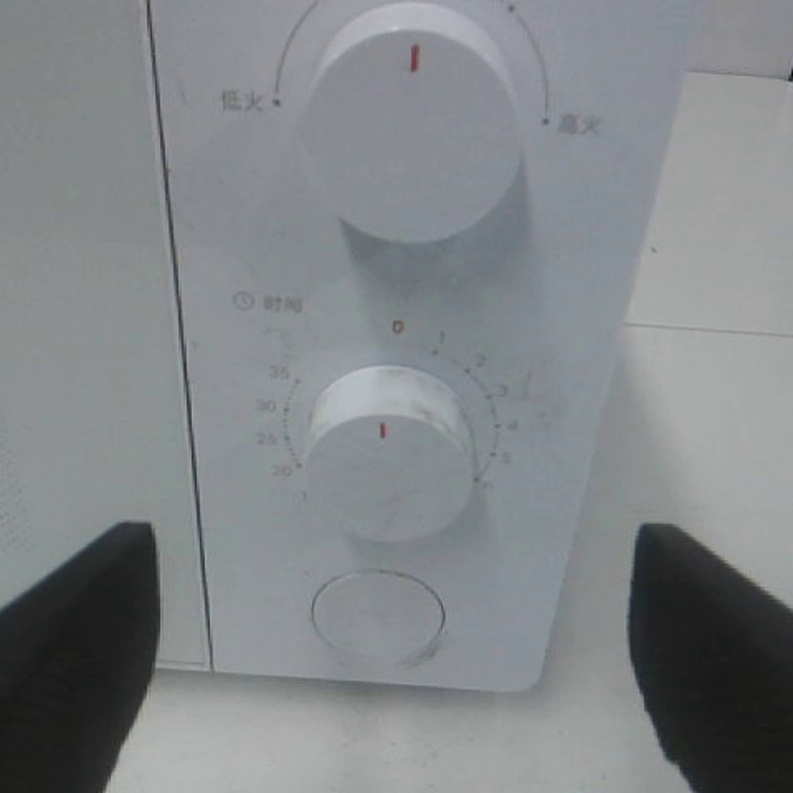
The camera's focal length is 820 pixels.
Panning which way, left or right, would bring the microwave at (256,280) through the centre of the view before it exits? Left
Could the gripper sweep through the whole left half of the photo and hit the part of the microwave at (256,280)? Yes
